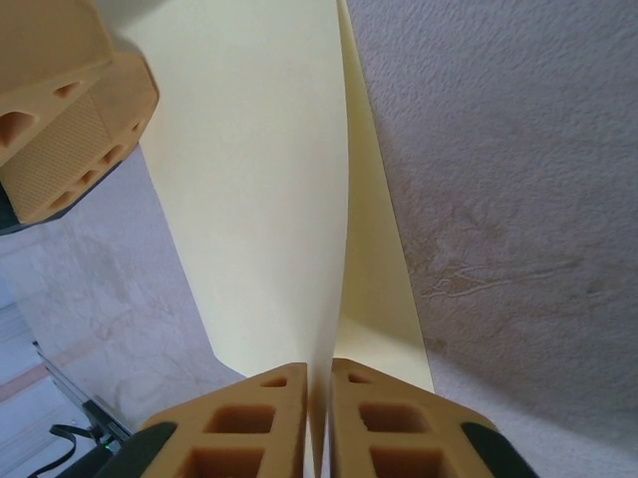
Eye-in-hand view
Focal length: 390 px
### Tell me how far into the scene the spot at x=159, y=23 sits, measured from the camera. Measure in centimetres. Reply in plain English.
The spot at x=159, y=23 appears at a camera distance of 11.0 centimetres.

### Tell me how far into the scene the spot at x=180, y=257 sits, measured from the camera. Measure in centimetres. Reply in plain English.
The spot at x=180, y=257 appears at a camera distance of 15.9 centimetres.

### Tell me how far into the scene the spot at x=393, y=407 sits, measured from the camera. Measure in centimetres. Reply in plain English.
The spot at x=393, y=407 appears at a camera distance of 7.2 centimetres.

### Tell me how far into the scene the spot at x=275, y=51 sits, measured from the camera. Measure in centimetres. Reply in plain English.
The spot at x=275, y=51 appears at a camera distance of 8.8 centimetres.

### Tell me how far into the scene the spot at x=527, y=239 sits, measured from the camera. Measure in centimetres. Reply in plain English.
The spot at x=527, y=239 appears at a camera distance of 7.0 centimetres.

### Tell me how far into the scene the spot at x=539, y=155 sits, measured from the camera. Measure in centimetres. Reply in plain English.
The spot at x=539, y=155 appears at a camera distance of 6.3 centimetres.

